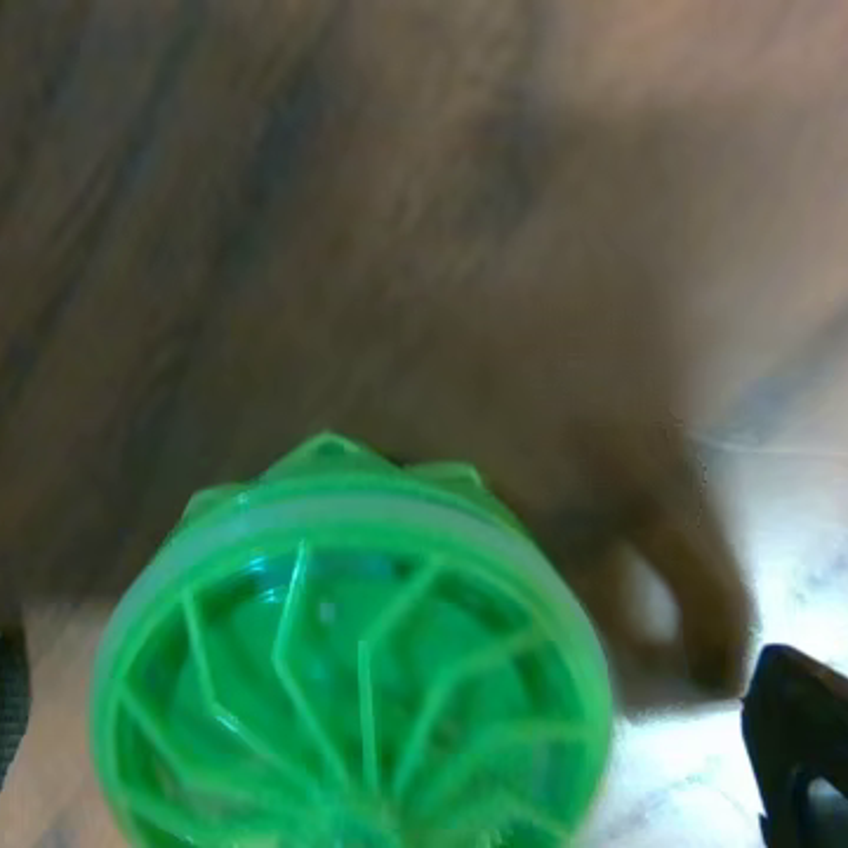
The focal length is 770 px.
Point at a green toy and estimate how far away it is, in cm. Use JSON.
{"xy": [352, 698], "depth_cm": 7.3}
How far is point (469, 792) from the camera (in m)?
0.08
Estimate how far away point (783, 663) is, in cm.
8.7
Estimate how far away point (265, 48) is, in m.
0.08
